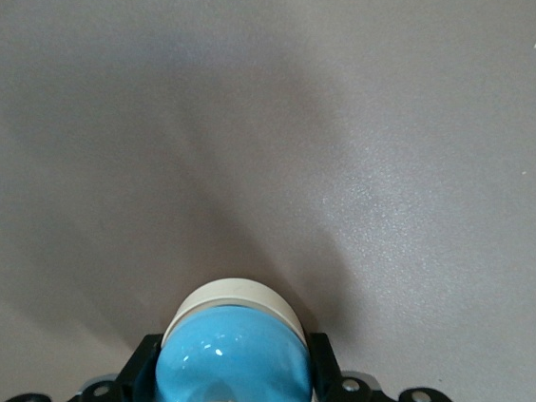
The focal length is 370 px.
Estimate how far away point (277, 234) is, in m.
0.146
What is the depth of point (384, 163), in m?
0.139
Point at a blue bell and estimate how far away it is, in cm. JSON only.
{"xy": [234, 386], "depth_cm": 11.5}
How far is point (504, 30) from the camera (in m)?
0.129
